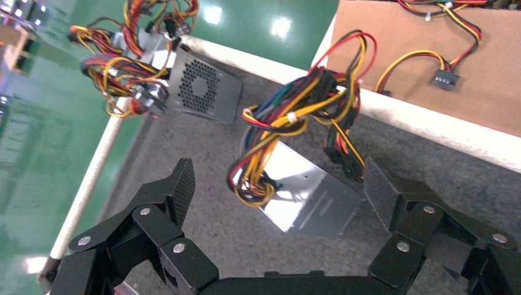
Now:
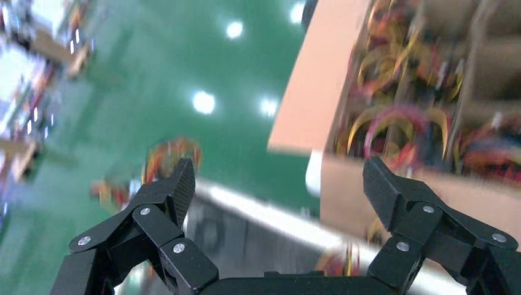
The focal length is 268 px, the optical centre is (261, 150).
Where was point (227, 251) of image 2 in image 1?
[217, 113]
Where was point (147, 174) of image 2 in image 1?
[129, 13]
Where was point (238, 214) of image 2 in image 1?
[233, 78]
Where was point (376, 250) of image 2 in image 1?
[383, 98]
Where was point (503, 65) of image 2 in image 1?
out of view
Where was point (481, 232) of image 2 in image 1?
on the gripper
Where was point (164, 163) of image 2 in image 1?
[153, 4]
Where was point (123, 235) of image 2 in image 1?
on the gripper
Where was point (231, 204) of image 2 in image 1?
[226, 61]
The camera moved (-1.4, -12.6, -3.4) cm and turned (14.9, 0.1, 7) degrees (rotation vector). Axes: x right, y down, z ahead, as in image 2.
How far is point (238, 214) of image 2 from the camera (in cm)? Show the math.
Match in image 1: (233, 78)
Lens distortion: small
With the camera's turn undone = (233, 78) rotated by (-14.9, -0.1, -7) degrees = (229, 153)
Shift in y = 153 − 214 = -61 px
Pixels from centre = 153 − 150 = 3 px
Depth = (focal length × move down − pixels from centre × move ahead) / shift = (268 × (-12.6) − 3 × (-3.4)) / (-61) = (-3376.8 − (-10.2)) / (-61) = -3366.6 / (-61) = 55.2 cm
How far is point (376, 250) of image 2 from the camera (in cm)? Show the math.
Match in image 1: (383, 98)
Lens distortion: small
With the camera's turn undone = (383, 98) rotated by (-14.9, -0.1, -7) degrees = (377, 154)
Shift in y = 154 − 250 = -96 px
Pixels from centre = 154 − 150 = 4 px
Depth = (focal length × move down − pixels from centre × move ahead) / shift = (268 × (-12.6) − 4 × (-3.4)) / (-96) = (-3376.8 − (-13.6)) / (-96) = -3363.2 / (-96) = 35.0 cm
